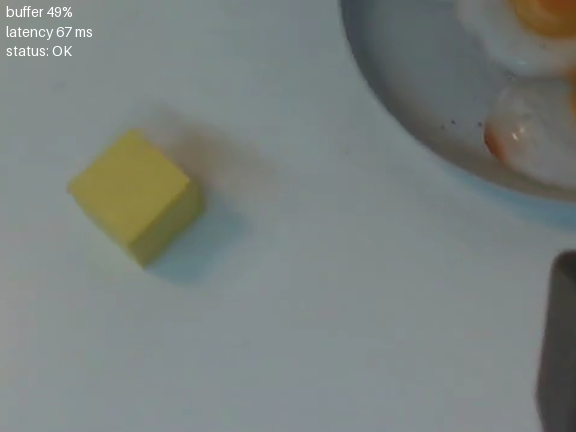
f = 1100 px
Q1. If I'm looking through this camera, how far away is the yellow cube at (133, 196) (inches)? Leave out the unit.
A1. 16.1

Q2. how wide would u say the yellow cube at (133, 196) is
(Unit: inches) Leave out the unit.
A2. 1.8

